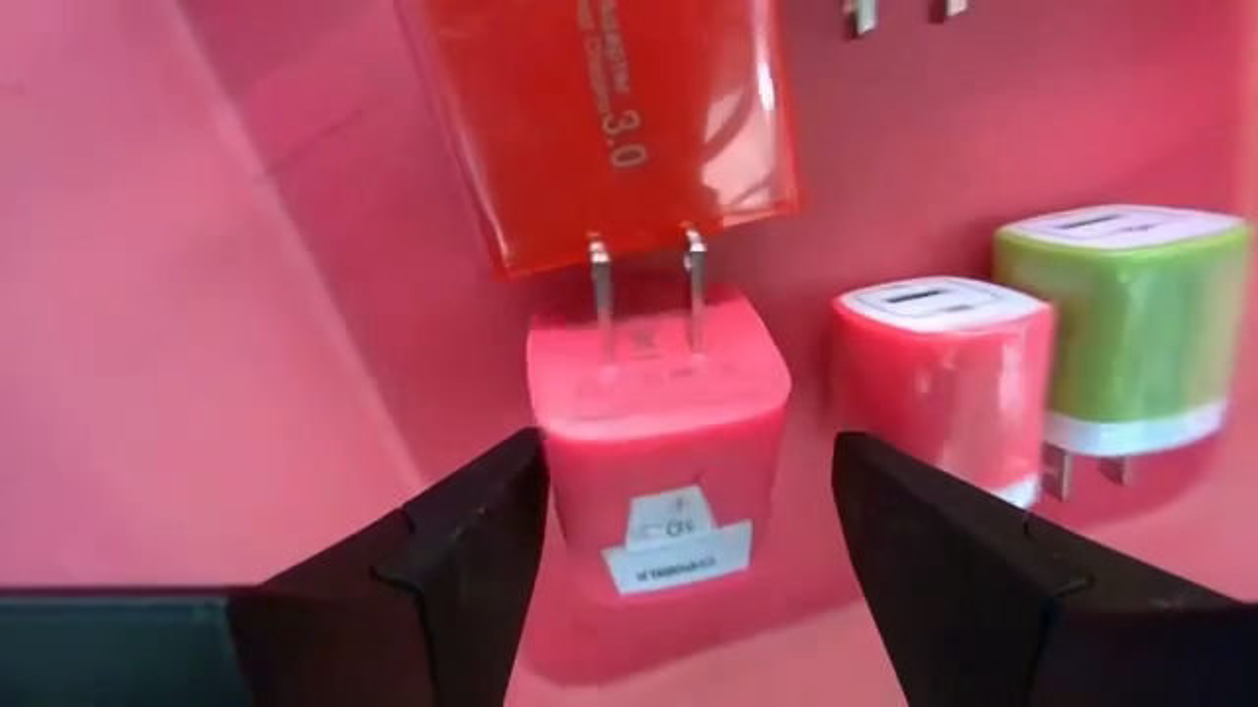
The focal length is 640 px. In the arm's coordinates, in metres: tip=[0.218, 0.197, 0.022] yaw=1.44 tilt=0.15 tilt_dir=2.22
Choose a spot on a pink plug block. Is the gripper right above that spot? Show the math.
Pink plug block: at (659, 450)
Where the gripper would land: (691, 470)
Offset right in the image ≈ -0.009 m
Offset up in the image ≈ 0.014 m
Image right, in the arm's axes = (cos(yaw), sin(yaw)) = (cos(1.44), sin(1.44)) = (0.130, 0.991)
Image up, in the arm's axes = (-sin(yaw), cos(yaw)) = (-0.991, 0.130)
Move = offset right × image right + offset up × image up = -0.009 × (0.130, 0.991) + 0.014 × (-0.991, 0.130) = (-0.015, -0.007) m
Target = tip + move = (0.218, 0.197) + (-0.015, -0.007) = (0.203, 0.190) m
Length of the move = √((-0.015)² + (-0.007)²) = 0.017 m
Lined up (within 0.02 m)? 0.017 < 0.02, so yes
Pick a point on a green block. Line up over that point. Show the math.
Green block: at (1121, 317)
Where the gripper would land: (691, 470)
Offset right in the image ≈ 0.061 m
Offset up in the image ≈ 0.028 m
Image right, in the arm's axes = (cos(yaw), sin(yaw)) = (cos(1.44), sin(1.44)) = (0.130, 0.991)
Image up, in the arm's axes = (-sin(yaw), cos(yaw)) = (-0.991, 0.130)
Move = offset right × image right + offset up × image up = 0.061 × (0.130, 0.991) + 0.028 × (-0.991, 0.130) = (-0.020, 0.064) m
Target = tip + move = (0.218, 0.197) + (-0.020, 0.064) = (0.198, 0.261) m
Length of the move = √((-0.020)² + 0.064²) = 0.067 m
Already lined up (within 0.02 m)? 0.067 ≥ 0.02, so no
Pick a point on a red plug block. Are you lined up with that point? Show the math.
Red plug block: at (600, 118)
Where the gripper would land: (691, 470)
Offset right in the image ≈ -0.016 m
Offset up in the image ≈ 0.054 m
Image right, in the arm's axes = (cos(yaw), sin(yaw)) = (cos(1.44), sin(1.44)) = (0.130, 0.991)
Image up, in the arm's axes = (-sin(yaw), cos(yaw)) = (-0.991, 0.130)
Move = offset right × image right + offset up × image up = -0.016 × (0.130, 0.991) + 0.054 × (-0.991, 0.130) = (-0.056, -0.009) m
Target = tip + move = (0.218, 0.197) + (-0.056, -0.009) = (0.162, 0.188) m
Length of the move = √((-0.056)² + (-0.009)²) = 0.057 m
Lined up (within 0.02 m)? 0.057 ≥ 0.02, so no
